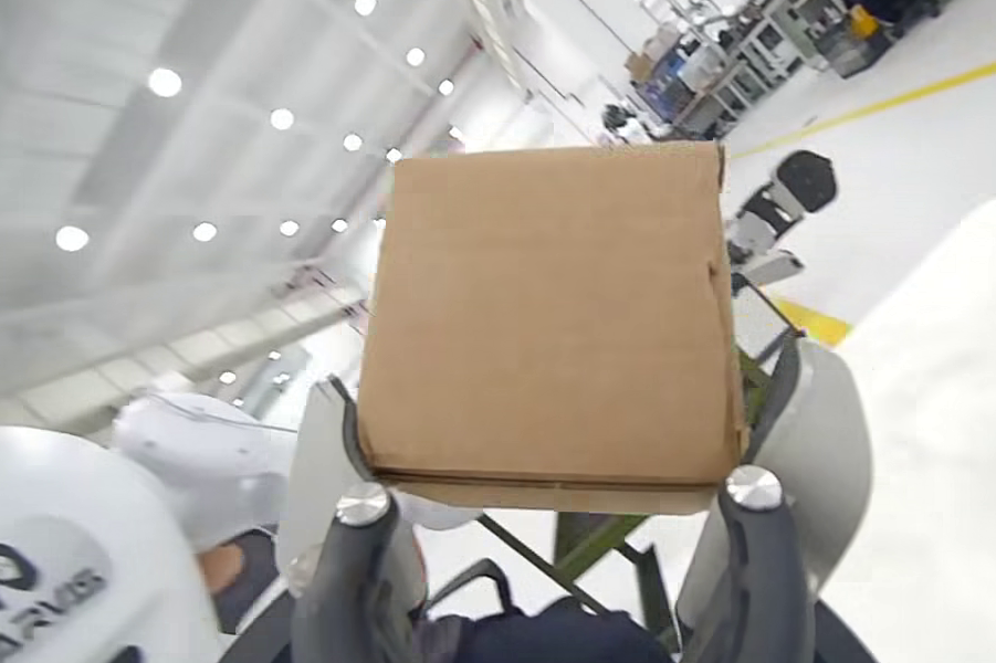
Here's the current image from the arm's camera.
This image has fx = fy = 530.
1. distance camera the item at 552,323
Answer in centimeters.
It's about 11.1 centimetres away.
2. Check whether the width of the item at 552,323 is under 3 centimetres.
No
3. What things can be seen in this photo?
A cardboard box held between two gripper fingers, ceiling lights, a cluttered workbench, yellow floor markings and some white equipment.
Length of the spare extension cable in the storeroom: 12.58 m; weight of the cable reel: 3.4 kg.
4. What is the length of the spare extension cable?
12.58 m
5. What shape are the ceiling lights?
Round
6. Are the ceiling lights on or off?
On
